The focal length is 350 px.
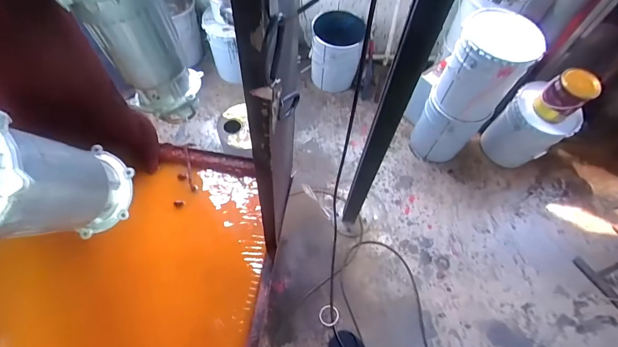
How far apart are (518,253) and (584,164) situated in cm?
63.9

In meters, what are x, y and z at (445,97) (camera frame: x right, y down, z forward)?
(0.618, -0.345, 1.621)

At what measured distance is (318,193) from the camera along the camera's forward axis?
69.46 inches

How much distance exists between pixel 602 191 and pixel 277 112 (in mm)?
2050

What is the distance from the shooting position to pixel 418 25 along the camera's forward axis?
784mm

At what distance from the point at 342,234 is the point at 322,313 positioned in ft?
1.232

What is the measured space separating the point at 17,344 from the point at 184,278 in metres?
0.460

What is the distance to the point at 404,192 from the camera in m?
1.849

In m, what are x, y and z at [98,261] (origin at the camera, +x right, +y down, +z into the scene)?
(-0.660, 0.277, 1.081)

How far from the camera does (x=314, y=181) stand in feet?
6.070

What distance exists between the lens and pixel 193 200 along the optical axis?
1208 mm

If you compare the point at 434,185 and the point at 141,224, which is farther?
the point at 434,185

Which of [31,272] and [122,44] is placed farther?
[31,272]

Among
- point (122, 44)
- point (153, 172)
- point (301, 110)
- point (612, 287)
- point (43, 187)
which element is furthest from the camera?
point (301, 110)

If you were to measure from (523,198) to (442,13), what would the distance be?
59.64 inches

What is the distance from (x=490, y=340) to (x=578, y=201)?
90.5 cm

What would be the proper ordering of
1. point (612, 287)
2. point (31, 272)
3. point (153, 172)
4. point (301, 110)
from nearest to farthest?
point (31, 272) → point (153, 172) → point (612, 287) → point (301, 110)

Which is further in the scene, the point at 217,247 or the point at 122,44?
the point at 217,247

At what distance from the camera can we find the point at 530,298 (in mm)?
1550

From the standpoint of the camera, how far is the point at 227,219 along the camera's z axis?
1222 mm

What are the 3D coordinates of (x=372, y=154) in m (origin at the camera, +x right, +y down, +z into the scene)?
(0.211, -0.065, 1.182)

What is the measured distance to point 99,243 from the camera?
42.87 inches

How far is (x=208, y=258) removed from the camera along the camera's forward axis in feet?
3.886
